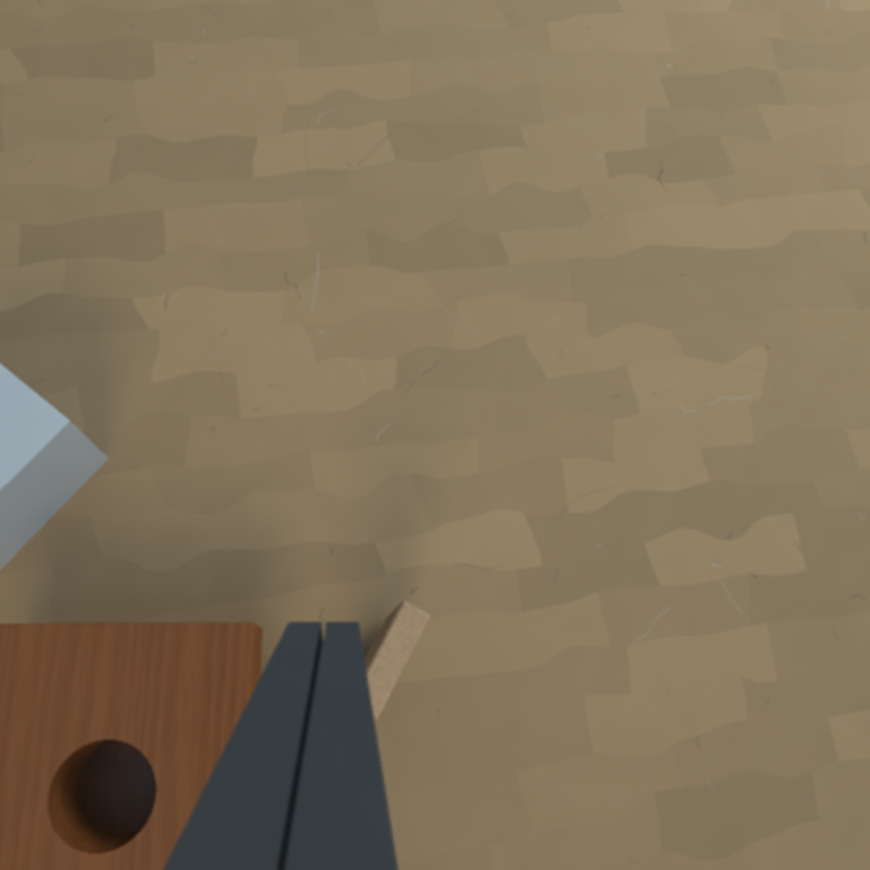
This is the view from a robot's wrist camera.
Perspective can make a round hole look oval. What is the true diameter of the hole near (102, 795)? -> 3.8 cm
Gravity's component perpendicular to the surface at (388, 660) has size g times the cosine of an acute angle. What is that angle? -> 0 degrees
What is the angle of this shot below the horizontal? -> 71 degrees
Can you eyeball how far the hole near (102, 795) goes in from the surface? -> 3.5 cm
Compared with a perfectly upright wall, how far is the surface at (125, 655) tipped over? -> 90 degrees
